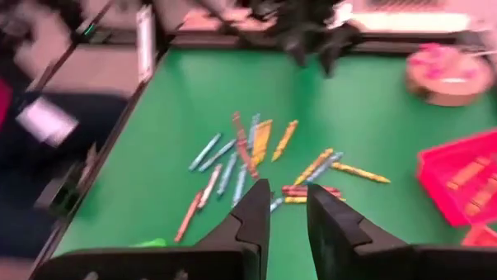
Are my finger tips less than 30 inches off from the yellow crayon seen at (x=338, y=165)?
Yep
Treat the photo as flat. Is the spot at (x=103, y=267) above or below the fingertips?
The spot at (x=103, y=267) appears below the fingertips in the photo.
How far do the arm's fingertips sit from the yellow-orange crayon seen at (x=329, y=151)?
It measures 15.3 inches.
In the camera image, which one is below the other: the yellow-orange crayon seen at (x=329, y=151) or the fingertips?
In the camera image, the fingertips are below the yellow-orange crayon seen at (x=329, y=151).
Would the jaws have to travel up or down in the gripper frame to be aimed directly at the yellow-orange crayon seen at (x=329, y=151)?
It's down in the gripper's frame.
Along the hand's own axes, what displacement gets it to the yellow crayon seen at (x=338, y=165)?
It's 4.7 inches to the right, 5.2 inches down and 12.9 inches forward.
